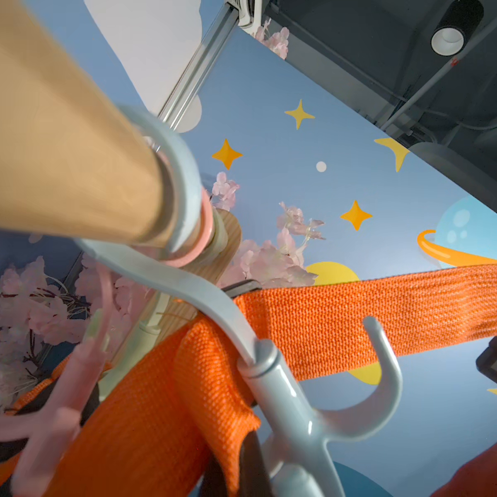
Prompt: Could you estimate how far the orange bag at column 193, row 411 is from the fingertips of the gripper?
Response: 2.2 centimetres

